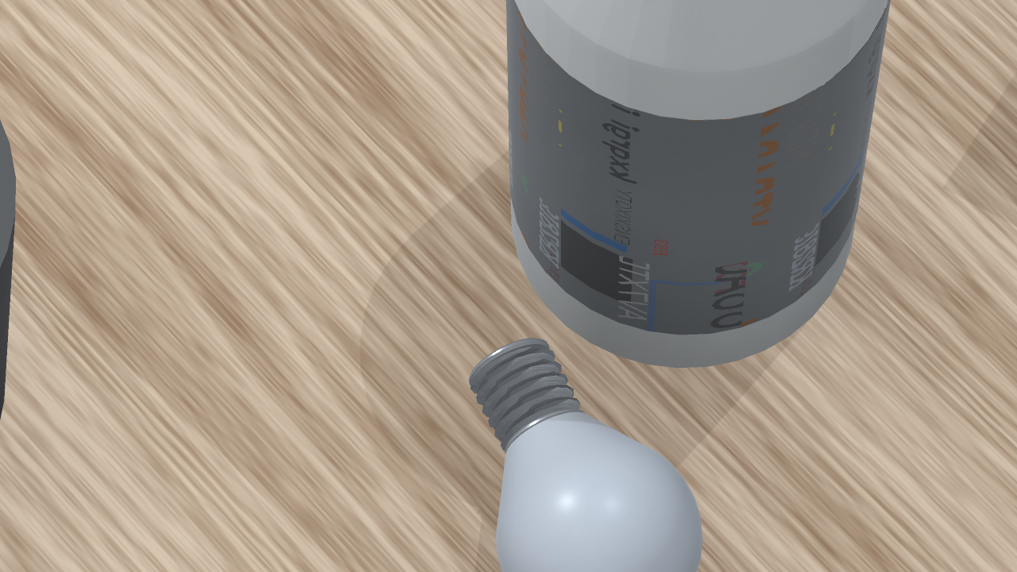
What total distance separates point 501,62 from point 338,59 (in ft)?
0.106

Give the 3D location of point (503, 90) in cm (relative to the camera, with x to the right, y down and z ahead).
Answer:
(-0.1, -3.8, 76.8)

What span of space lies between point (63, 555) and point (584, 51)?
15.3cm

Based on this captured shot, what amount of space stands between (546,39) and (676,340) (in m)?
0.096

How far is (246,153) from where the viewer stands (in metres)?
0.762

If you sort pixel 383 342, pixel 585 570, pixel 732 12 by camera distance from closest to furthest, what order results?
pixel 732 12, pixel 585 570, pixel 383 342

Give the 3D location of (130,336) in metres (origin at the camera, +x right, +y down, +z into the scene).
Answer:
(-0.072, 0.010, 0.746)

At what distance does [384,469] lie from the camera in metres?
0.733

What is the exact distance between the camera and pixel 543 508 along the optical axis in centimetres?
69.2

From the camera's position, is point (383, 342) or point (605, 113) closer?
point (605, 113)

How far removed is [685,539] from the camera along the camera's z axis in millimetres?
695

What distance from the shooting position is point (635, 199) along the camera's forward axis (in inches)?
26.85

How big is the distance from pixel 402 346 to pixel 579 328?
0.111ft

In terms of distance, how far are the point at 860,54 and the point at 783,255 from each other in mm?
60

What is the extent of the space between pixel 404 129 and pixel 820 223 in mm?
98

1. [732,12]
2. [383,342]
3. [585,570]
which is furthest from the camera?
[383,342]

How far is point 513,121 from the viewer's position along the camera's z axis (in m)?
0.705

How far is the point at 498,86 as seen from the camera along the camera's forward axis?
768 millimetres

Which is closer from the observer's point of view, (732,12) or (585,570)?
(732,12)

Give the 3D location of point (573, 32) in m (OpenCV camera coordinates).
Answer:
(0.011, -0.042, 0.642)

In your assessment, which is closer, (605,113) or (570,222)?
(605,113)

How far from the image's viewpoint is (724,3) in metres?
0.630

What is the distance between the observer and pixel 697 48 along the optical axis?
63.5 centimetres
